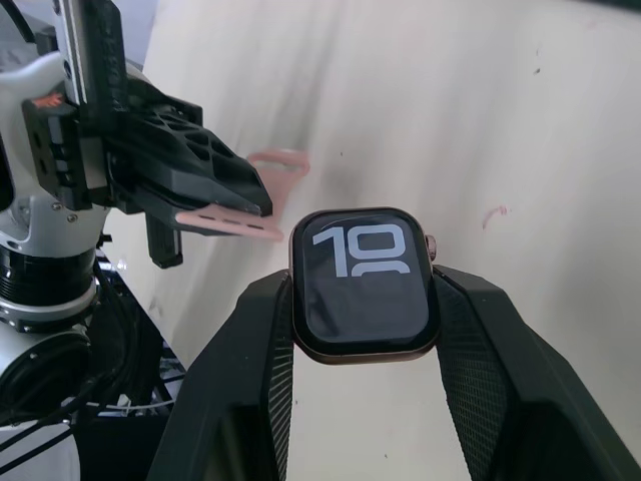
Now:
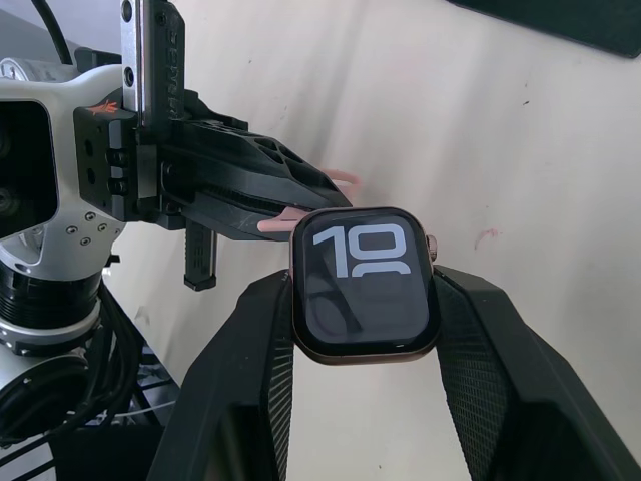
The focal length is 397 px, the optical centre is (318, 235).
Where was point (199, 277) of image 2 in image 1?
moved
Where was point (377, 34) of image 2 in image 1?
[364, 25]
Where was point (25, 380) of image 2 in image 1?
[31, 355]
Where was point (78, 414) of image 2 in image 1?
[84, 391]
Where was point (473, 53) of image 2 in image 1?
[450, 43]
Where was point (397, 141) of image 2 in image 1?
[378, 131]
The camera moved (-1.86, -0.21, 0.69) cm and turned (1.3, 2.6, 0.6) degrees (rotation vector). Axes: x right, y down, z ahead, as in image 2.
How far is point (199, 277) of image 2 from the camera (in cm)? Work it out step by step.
Same point in image 1: it moved, so can't triangulate
Estimated depth ≈ 18.2 cm
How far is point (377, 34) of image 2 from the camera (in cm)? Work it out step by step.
Same point in image 1: (364, 25)
Lens distortion: small
With the camera's turn undone = (364, 25) rotated by (-1.3, -2.6, -0.6) degrees = (343, 37)
Shift in x = 343 - 377 = -34 px
Pixels from centre = 343 - 318 = 25 px
Depth = (focal length · move right - pixels from centre · move ahead) / shift = (397 · (-1.86) - 25 · 0.69) / (-34) = (-738.42 - 17.25) / (-34) = -755.67 / (-34) = 22.2 cm
